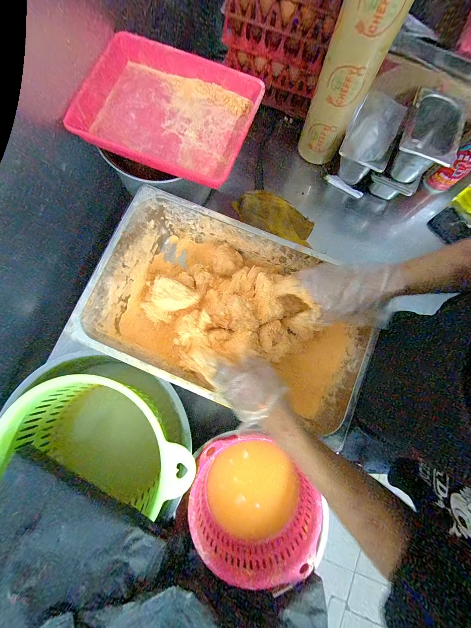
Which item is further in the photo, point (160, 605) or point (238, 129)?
point (238, 129)

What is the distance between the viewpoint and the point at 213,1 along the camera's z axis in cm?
51.2

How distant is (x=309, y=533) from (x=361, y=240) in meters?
0.76

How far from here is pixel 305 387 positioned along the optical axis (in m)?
0.53

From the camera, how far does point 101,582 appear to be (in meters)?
0.32

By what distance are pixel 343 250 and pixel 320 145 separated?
33.6 centimetres

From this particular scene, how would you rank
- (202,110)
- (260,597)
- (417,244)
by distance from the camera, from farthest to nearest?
(417,244)
(202,110)
(260,597)

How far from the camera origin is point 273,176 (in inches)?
26.85

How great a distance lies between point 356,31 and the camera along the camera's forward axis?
403mm

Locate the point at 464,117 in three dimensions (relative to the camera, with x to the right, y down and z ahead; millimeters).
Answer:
(494, -423, 510)

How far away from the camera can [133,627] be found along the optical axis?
12.76 inches

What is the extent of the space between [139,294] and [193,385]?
27.7 centimetres

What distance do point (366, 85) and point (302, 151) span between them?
0.18 metres

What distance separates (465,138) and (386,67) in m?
0.24

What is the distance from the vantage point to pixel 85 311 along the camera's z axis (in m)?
0.44

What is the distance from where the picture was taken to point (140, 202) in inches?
18.39

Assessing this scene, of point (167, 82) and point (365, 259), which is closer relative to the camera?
point (167, 82)

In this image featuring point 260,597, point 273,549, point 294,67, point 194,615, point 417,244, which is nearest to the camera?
point 194,615

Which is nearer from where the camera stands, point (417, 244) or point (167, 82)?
point (167, 82)

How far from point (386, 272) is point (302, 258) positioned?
0.16 metres

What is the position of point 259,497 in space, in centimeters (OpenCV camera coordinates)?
(4.7, 36.2, 46.7)

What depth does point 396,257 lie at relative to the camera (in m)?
0.75

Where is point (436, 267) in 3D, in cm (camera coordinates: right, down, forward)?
(28.1, -6.5, 33.1)
